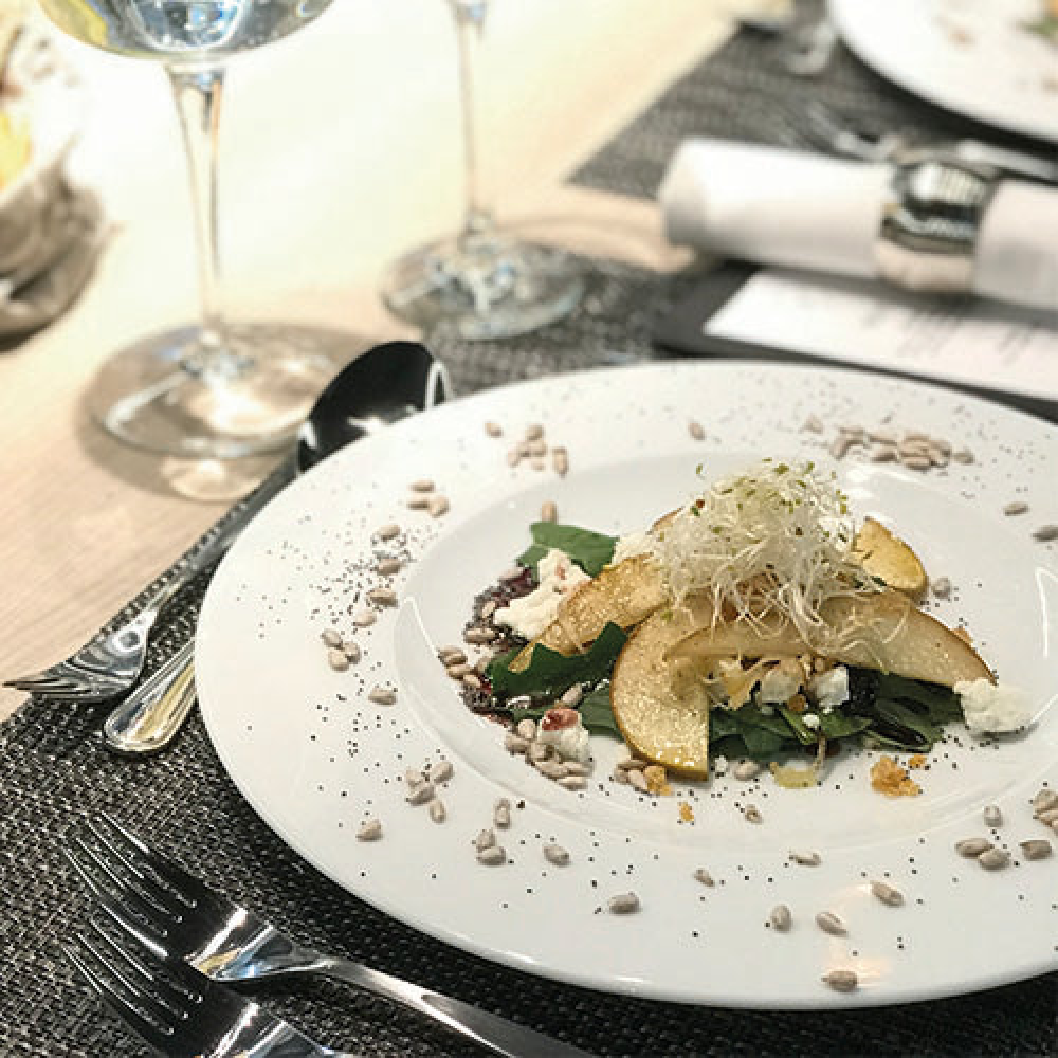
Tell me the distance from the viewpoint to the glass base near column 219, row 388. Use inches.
32.1 in.
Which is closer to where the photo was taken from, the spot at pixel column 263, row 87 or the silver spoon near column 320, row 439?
The silver spoon near column 320, row 439.
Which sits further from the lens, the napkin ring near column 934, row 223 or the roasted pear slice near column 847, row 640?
The napkin ring.
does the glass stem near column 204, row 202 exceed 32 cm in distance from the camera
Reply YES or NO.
YES.
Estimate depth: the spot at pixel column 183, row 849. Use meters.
0.623 m.
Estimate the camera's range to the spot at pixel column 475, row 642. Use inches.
25.8 in.
